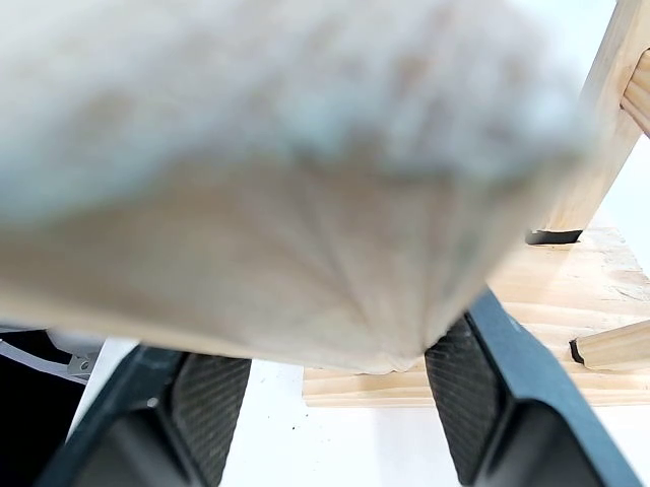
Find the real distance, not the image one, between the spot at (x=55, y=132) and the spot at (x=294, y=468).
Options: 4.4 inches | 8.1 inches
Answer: 8.1 inches
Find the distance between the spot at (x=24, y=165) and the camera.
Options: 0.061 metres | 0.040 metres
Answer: 0.061 metres
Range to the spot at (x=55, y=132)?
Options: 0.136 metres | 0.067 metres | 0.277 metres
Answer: 0.067 metres
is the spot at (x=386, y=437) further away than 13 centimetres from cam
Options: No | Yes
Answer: Yes
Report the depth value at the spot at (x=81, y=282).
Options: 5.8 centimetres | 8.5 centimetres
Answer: 5.8 centimetres
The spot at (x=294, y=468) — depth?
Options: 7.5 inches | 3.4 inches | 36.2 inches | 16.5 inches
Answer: 7.5 inches
